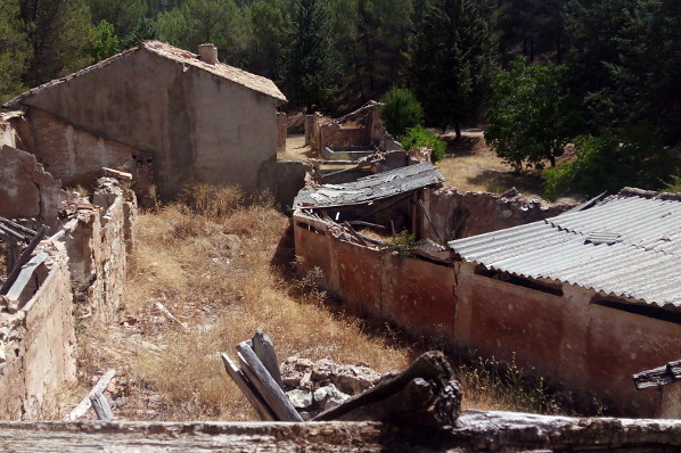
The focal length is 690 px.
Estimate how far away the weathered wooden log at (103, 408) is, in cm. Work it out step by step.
Edges: (95, 393), (107, 420)
Real size ≈ 26.8 cm
Size in pixels = √((107 − 95)² + (420 − 393)²) = 30 px
Depth = focal length × real size / size in pixels = 690 × 26.8 / 30 = 616.4 cm
